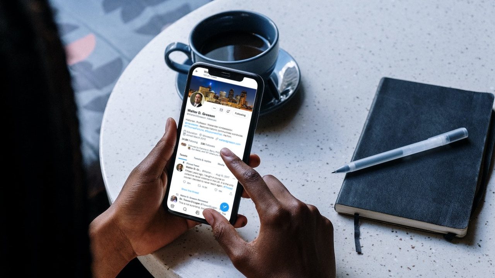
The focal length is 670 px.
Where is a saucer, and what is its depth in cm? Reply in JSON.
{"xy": [273, 85], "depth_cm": 70.2}
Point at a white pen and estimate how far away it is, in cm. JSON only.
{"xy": [405, 150], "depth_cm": 64.0}
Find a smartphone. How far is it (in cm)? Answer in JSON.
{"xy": [208, 135], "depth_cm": 61.7}
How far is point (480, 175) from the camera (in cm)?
63.3
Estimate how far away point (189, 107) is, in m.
0.626
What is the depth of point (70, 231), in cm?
37.1
